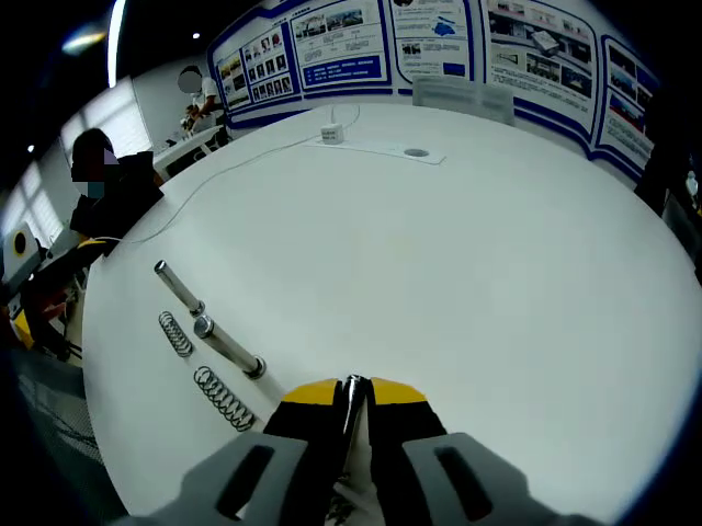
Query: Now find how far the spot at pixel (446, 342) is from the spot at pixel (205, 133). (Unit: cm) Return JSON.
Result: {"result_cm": 229.4}
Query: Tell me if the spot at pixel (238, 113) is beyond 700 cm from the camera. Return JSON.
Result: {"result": false}
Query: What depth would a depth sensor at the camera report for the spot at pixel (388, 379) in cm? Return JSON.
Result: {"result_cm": 12.0}
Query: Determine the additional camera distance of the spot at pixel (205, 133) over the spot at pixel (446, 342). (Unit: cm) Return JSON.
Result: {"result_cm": 132.3}
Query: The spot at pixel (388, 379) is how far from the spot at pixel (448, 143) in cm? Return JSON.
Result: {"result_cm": 43.2}
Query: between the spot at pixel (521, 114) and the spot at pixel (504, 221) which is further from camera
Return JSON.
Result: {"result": "spot at pixel (521, 114)"}
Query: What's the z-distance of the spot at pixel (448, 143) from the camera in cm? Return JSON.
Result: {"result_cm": 37.3}
